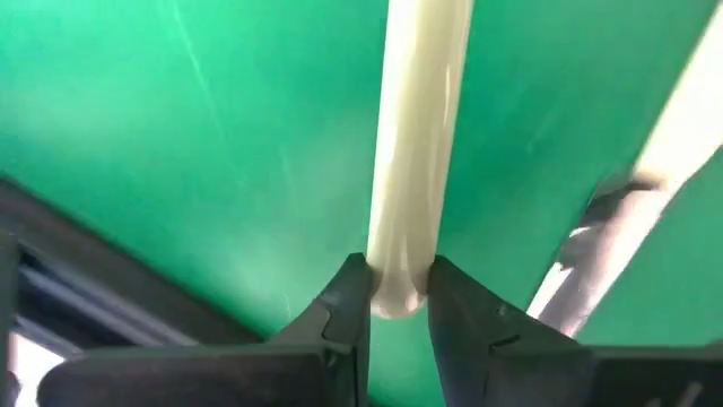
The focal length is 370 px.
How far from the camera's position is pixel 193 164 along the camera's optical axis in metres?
0.120

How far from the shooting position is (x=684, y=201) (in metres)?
0.096

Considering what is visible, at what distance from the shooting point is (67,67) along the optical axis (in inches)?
4.31

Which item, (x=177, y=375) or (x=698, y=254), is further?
(x=698, y=254)

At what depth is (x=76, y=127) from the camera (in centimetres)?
12.1

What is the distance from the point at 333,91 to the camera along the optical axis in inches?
3.85

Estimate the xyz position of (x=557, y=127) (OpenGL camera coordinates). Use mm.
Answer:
(49, 20, -92)

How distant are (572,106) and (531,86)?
0.011 m

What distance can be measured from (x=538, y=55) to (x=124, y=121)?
0.121m

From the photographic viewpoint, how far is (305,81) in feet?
0.321

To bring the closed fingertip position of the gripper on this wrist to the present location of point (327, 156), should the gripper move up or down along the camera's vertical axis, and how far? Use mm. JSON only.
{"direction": "up", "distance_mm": 34}

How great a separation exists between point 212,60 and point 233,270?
80mm

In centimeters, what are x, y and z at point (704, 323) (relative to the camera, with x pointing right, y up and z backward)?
(11.0, -3.8, -11.7)

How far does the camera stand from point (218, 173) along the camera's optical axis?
0.394 ft

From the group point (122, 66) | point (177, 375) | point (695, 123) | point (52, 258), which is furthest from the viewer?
point (52, 258)

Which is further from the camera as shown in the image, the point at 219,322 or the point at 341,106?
the point at 219,322

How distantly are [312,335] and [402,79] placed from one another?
0.056 meters

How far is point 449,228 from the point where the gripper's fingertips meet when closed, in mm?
21

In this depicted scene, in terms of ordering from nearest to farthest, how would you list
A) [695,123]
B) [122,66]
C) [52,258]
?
[695,123] → [122,66] → [52,258]

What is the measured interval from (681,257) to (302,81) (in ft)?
0.392

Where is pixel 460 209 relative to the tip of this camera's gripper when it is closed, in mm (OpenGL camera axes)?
(19, 18, -1)

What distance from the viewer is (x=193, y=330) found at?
142 millimetres

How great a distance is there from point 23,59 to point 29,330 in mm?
109

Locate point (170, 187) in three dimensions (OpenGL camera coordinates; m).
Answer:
(-0.068, 0.007, -0.127)

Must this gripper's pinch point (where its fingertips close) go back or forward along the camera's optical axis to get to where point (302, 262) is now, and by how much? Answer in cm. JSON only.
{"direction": "forward", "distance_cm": 2.6}

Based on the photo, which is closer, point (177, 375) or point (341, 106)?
point (177, 375)

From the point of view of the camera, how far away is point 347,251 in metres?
0.129
